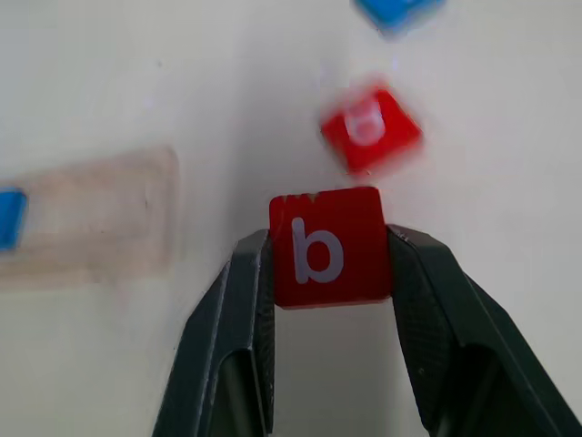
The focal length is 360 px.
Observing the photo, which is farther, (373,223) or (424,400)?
(373,223)

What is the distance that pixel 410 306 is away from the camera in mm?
76

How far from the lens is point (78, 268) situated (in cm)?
16.1

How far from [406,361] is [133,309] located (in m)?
0.114

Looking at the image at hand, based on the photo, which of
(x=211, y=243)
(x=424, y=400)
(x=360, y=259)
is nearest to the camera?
(x=424, y=400)

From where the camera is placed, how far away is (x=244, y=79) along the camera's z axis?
0.581 feet

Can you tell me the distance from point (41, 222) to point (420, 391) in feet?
0.602

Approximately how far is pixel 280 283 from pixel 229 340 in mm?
35

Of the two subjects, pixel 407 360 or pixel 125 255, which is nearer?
pixel 407 360

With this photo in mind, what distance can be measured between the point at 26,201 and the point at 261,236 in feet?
0.509

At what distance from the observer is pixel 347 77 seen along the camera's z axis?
6.32 inches

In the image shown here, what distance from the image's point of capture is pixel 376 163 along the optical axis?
0.142 metres

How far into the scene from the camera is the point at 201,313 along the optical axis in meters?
0.066

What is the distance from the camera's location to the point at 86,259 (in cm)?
16.2

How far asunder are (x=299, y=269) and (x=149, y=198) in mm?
101

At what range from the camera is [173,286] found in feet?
0.488

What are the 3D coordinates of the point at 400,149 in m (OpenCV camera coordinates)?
(0.045, -0.027, 0.141)

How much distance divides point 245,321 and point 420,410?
4.2 centimetres

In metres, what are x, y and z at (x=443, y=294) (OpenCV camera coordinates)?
(0.029, 0.014, 0.065)

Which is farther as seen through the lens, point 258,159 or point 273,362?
point 258,159

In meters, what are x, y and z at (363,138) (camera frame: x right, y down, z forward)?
(0.031, -0.032, 0.146)

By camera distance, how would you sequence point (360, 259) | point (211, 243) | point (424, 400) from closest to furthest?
point (424, 400), point (360, 259), point (211, 243)

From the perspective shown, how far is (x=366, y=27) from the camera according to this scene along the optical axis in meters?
0.168
